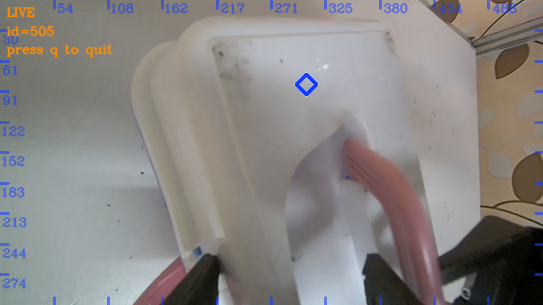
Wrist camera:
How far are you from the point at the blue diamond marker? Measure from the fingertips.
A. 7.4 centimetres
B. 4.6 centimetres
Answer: A
